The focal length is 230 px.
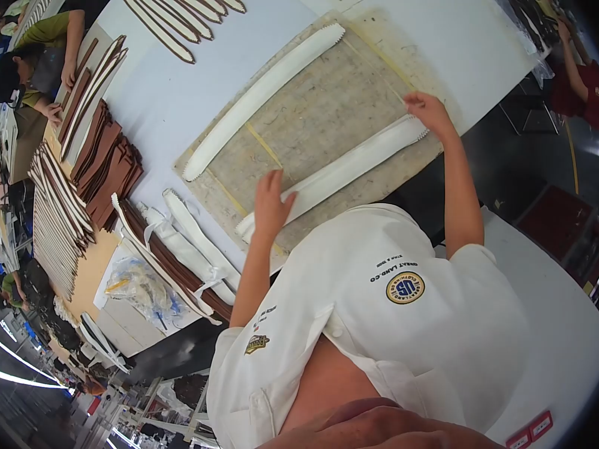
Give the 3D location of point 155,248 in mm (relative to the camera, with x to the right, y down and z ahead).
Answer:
(-457, 79, 629)

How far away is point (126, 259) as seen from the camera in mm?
669

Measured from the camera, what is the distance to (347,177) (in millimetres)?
547

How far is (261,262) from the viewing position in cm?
48.3

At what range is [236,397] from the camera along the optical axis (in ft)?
0.69

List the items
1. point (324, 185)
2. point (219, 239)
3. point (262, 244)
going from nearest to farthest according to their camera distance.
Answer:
point (262, 244), point (324, 185), point (219, 239)

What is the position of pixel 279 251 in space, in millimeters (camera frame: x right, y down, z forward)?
(-56, 76, 654)

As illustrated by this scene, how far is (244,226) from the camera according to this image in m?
0.61

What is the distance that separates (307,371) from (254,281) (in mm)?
300

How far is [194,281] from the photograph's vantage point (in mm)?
677

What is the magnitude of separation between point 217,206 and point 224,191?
0.05 meters

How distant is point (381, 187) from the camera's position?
56.0cm

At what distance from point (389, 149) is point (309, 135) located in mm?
197

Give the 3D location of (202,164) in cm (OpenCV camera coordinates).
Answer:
(-25.9, -16.1, 56.4)

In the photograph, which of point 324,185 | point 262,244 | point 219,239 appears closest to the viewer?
point 262,244

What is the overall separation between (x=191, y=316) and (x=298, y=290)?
0.73 metres

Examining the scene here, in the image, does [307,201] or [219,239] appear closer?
[307,201]

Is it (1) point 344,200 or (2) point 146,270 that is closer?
(1) point 344,200

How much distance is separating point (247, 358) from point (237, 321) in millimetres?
215

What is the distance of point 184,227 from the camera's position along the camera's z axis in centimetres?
63.0

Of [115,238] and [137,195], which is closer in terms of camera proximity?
[137,195]

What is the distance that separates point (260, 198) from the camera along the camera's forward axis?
50.5 centimetres

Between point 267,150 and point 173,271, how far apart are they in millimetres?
497
